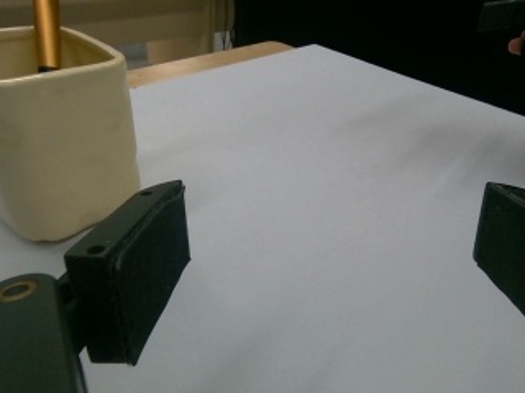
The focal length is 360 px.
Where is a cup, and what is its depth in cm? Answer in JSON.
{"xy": [40, 126], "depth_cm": 18.3}
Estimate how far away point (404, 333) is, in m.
0.22
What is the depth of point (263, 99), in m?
0.46
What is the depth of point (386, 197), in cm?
33.2
